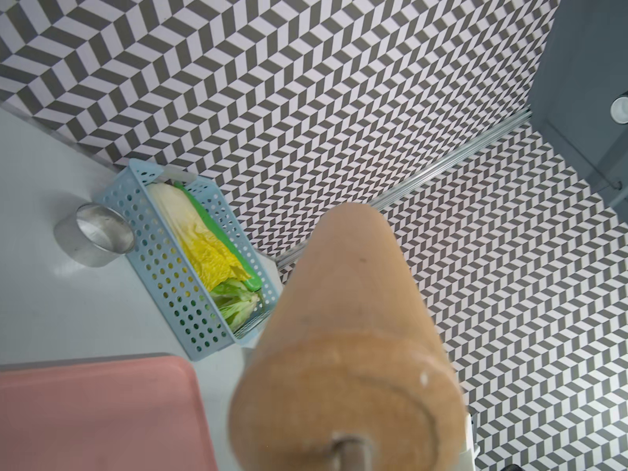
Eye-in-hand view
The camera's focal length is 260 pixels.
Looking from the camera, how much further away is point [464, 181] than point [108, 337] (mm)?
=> 426 mm
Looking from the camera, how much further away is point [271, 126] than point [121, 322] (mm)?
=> 154 mm
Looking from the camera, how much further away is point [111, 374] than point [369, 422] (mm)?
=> 286 mm
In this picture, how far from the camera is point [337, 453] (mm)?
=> 63 mm
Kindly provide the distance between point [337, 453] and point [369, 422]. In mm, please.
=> 11 mm
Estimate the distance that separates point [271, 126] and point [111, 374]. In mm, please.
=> 444 mm
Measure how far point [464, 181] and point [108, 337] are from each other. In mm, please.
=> 903 mm
